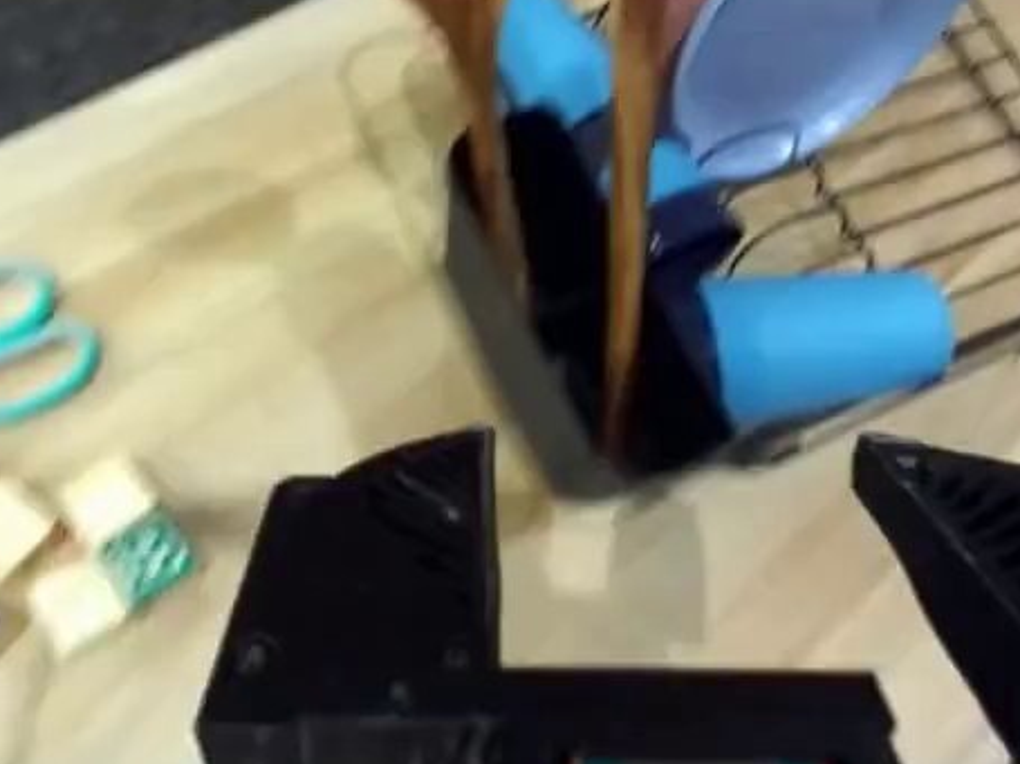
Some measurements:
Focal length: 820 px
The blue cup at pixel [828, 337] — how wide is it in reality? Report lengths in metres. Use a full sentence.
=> Side to side, the width of the blue cup at pixel [828, 337] is about 0.059 m.
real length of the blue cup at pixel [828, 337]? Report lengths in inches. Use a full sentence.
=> Measured along its longest side, the blue cup at pixel [828, 337] is about 4.1 in.
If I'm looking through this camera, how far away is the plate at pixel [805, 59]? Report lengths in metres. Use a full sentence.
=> The plate at pixel [805, 59] has a depth from the camera of 0.434 m.
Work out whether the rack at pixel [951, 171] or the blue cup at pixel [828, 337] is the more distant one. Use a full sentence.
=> Ranking the rack at pixel [951, 171] and the blue cup at pixel [828, 337] by depth, the farther comes out as the rack.
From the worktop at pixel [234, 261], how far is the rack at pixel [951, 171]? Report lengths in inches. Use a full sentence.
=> The direct distance between the worktop at pixel [234, 261] and the rack at pixel [951, 171] works out to 17.3 in.
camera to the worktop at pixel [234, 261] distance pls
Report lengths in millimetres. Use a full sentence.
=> From where the picture was taken, the worktop at pixel [234, 261] is about 413 mm away.
